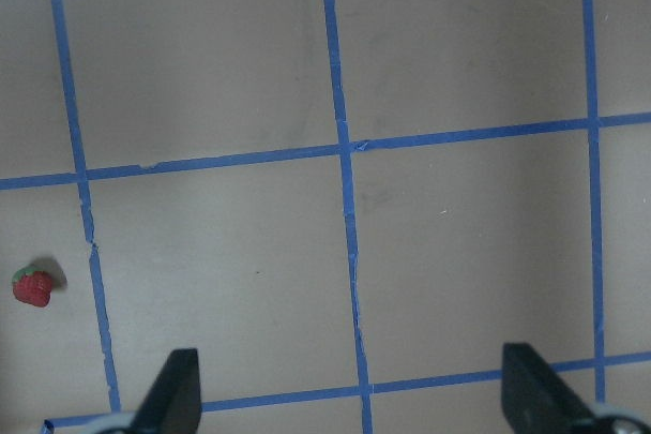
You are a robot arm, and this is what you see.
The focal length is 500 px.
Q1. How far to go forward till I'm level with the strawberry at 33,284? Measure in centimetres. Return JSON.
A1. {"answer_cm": 26.9}

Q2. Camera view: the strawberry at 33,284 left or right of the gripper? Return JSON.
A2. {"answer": "left"}

